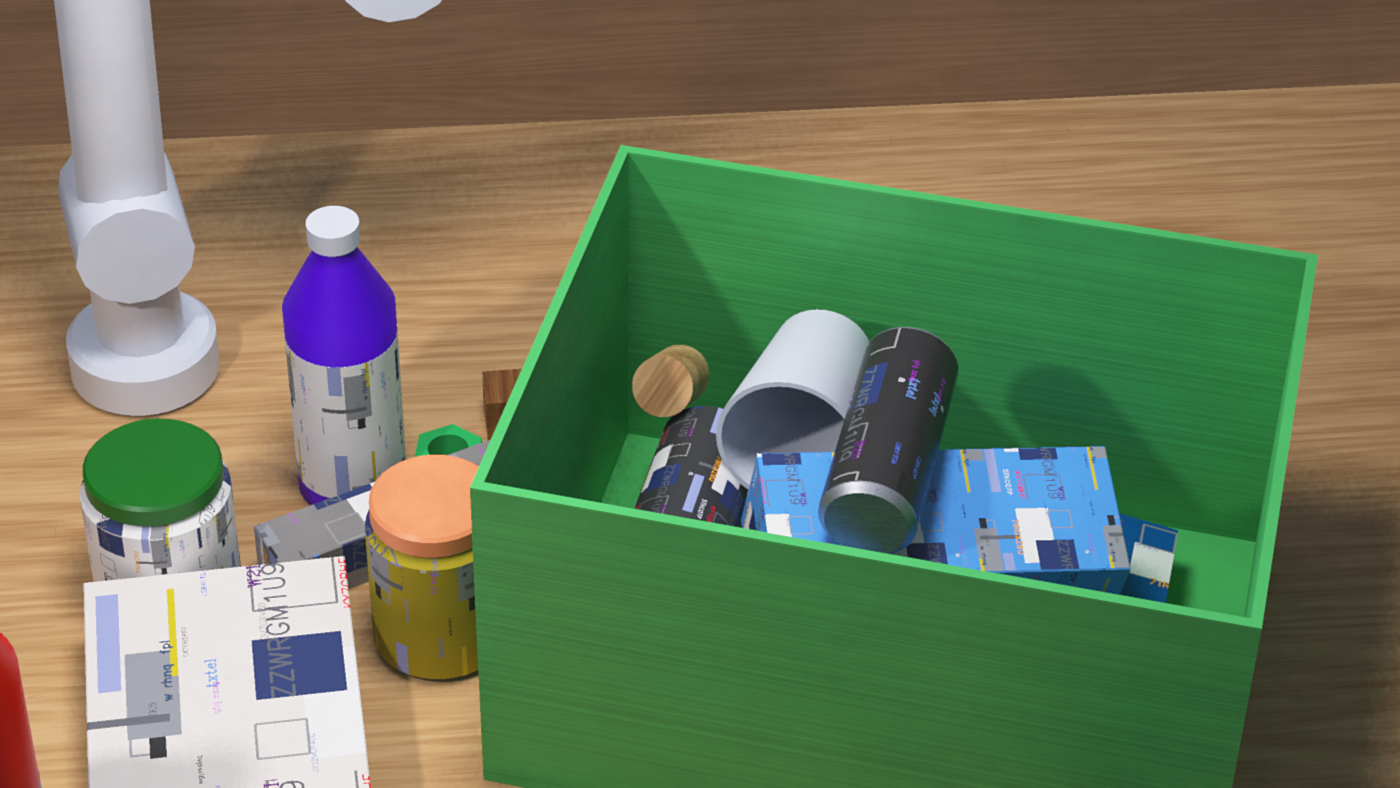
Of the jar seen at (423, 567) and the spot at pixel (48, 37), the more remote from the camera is the spot at pixel (48, 37).
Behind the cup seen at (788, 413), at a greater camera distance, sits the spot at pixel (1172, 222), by 0.31 m.
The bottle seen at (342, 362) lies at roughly 1.80 m from the camera.
